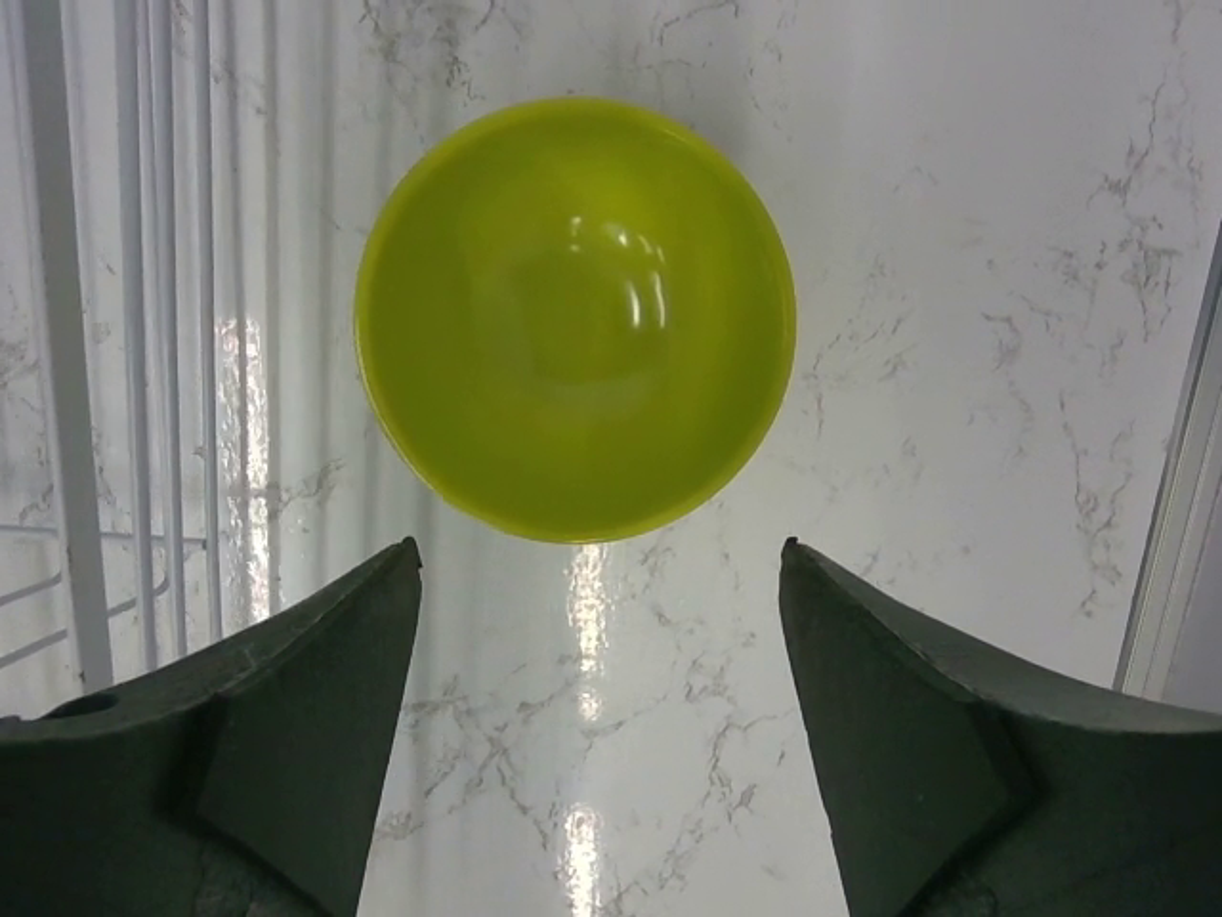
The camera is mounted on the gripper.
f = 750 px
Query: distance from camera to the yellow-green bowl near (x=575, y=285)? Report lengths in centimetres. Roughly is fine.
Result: The camera is 23 centimetres from the yellow-green bowl near (x=575, y=285).
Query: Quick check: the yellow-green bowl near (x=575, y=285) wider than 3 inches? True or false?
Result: True.
